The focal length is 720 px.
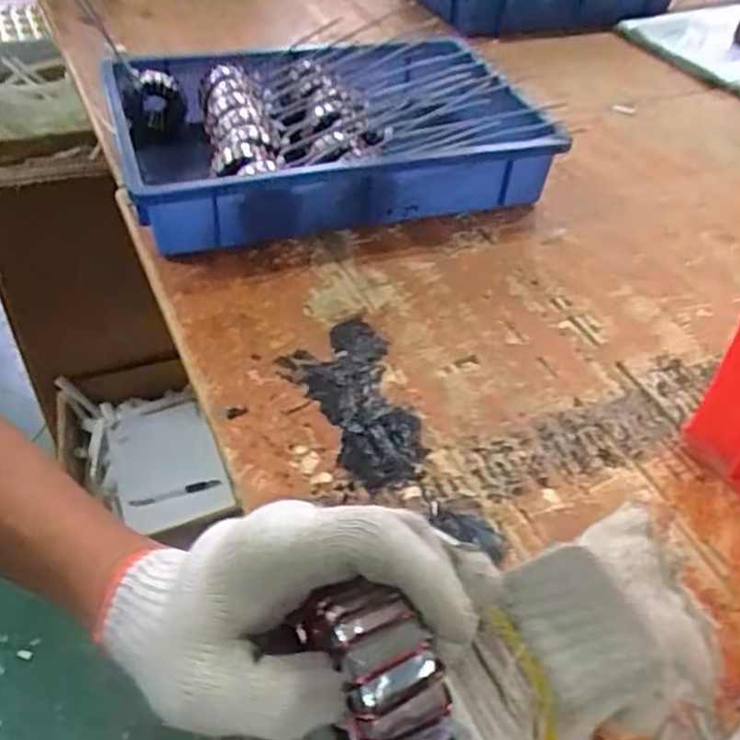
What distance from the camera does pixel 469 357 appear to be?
1.971ft

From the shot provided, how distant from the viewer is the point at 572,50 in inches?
44.13

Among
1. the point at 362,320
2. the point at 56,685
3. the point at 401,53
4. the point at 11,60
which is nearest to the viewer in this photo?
the point at 362,320

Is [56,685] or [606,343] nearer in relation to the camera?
[606,343]

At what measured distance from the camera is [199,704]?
0.831 feet

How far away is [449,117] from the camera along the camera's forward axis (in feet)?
2.428

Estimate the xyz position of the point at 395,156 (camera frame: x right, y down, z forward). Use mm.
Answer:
(24, -198, 669)

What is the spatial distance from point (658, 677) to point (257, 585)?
181mm

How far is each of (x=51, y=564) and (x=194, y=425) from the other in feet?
2.741

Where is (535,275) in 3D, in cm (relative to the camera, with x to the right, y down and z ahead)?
(15.8, -9.0, 68.6)

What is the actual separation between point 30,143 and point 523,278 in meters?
0.909

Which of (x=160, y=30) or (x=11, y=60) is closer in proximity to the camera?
(x=160, y=30)

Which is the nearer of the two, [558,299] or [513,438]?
[513,438]

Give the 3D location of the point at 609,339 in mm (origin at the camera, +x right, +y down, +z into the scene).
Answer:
(211, -27, 636)

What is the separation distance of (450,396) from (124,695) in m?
0.920

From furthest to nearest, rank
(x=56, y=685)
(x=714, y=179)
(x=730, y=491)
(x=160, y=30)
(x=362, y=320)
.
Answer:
(x=56, y=685), (x=160, y=30), (x=714, y=179), (x=362, y=320), (x=730, y=491)

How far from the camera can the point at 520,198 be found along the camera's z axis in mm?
749

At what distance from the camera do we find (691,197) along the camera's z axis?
82.9 centimetres

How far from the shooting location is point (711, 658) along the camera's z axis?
1.195 ft

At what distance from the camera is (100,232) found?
3.474ft

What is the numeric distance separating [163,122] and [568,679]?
0.681m

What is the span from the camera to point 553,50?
1.100 metres

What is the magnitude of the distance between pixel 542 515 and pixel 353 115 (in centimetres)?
43.7
